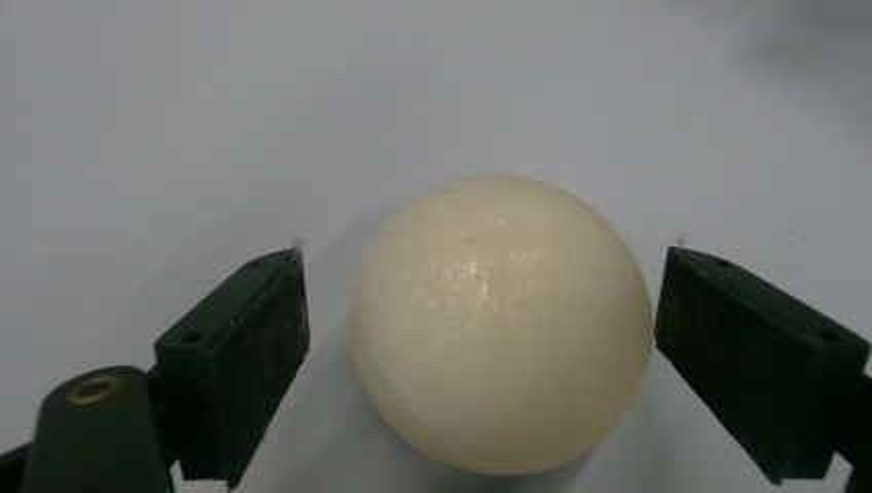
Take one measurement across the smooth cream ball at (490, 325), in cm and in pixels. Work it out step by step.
Actual size ≈ 6.5 cm
Edges: (352, 325), (650, 325)
Size in the image = 650 - 352 = 298 px
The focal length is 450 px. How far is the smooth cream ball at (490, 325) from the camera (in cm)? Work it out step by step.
Depth = focal length × actual size / size in the image = 450 × 6.5 / 298 = 9.8 cm
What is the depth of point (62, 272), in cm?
13.2
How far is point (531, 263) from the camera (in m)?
0.10
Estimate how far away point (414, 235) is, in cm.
10.0
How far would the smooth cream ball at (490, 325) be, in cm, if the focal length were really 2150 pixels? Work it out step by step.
Depth = focal length × actual size / size in the image = 2150 × 6.5 / 298 = 46.9 cm
